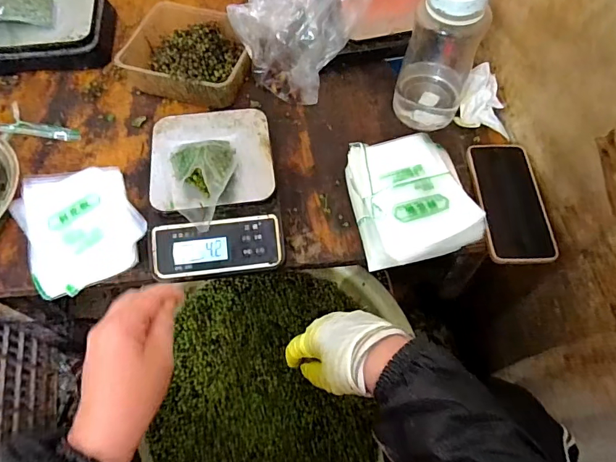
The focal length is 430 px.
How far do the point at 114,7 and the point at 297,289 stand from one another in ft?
1.87

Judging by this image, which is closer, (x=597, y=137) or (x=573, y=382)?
(x=597, y=137)

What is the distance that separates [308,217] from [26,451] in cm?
34.8

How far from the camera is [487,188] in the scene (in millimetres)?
709

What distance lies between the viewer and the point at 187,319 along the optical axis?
607 mm

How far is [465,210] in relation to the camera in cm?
46.8

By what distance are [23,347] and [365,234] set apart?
0.66 meters

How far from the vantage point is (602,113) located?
0.43 metres

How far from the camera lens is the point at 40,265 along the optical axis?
49.9cm

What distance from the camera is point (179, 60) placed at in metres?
0.59

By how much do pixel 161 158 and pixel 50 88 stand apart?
10.63 inches

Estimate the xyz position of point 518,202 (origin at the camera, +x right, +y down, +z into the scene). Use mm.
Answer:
(301, -42, 608)

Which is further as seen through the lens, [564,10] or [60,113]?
[60,113]

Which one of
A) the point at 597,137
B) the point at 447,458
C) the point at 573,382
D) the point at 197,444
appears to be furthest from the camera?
the point at 197,444

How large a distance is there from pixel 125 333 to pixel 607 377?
487 mm

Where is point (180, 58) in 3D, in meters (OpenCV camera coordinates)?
(-0.179, -0.245, 0.594)

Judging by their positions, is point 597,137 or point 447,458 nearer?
point 447,458

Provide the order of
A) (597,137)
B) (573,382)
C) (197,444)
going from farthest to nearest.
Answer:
(197,444) > (573,382) > (597,137)

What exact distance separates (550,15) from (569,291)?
332 millimetres

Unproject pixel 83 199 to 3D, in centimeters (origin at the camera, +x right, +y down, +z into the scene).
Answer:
(-27.9, -4.1, 53.9)

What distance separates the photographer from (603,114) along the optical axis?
429 mm

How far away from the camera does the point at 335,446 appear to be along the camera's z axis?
0.59 m

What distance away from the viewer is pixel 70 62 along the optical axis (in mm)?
635
